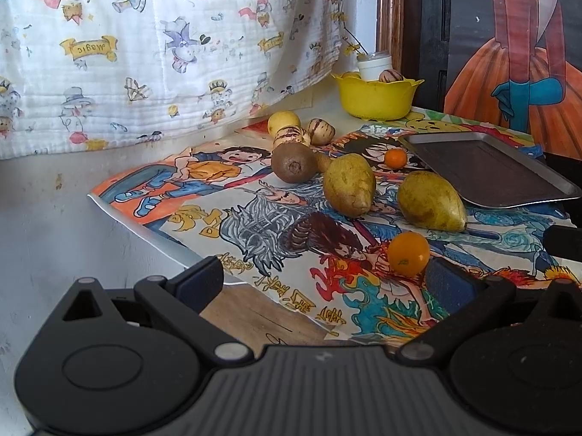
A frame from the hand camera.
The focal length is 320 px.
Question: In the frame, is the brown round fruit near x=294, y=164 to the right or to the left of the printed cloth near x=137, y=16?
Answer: Right.

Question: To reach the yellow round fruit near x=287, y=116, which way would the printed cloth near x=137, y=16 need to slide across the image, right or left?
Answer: Right.

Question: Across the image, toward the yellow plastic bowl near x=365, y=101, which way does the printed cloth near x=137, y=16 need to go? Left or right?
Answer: Right.

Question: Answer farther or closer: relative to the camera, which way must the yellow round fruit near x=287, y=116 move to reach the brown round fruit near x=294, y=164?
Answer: Closer.

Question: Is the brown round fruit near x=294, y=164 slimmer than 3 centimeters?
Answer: No.

